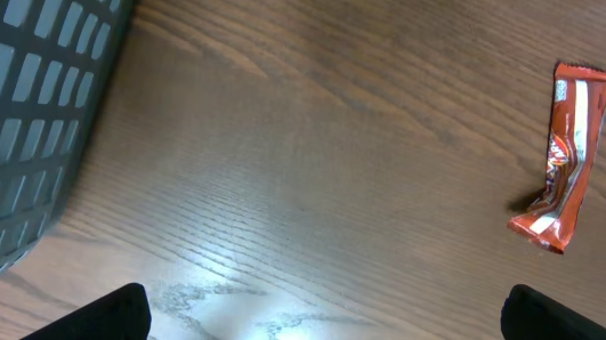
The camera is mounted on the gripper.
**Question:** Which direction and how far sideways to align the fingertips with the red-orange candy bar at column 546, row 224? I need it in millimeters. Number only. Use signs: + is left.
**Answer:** -192

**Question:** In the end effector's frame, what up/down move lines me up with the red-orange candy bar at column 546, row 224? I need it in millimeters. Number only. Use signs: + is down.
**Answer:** 107

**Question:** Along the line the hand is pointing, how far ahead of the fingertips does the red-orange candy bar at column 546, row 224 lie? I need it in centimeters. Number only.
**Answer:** 19.7

